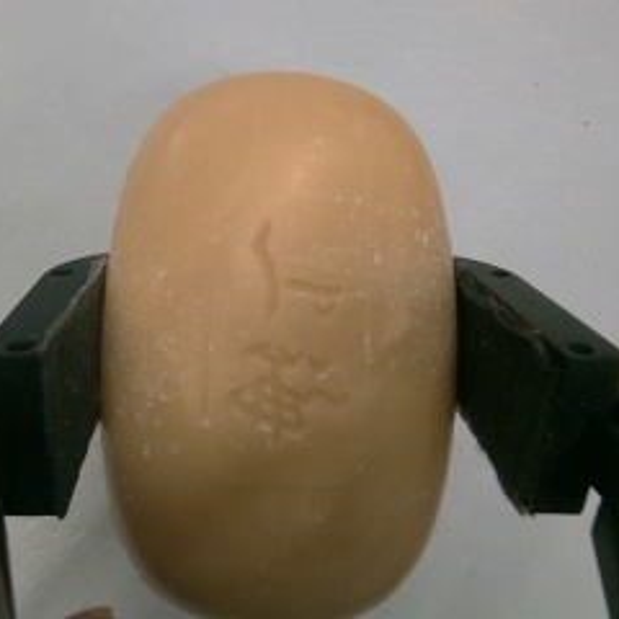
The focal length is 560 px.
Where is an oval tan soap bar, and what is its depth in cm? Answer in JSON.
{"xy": [279, 315], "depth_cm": 8.1}
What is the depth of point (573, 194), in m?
0.170
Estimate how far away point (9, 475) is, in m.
0.076
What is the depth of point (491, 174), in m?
0.170
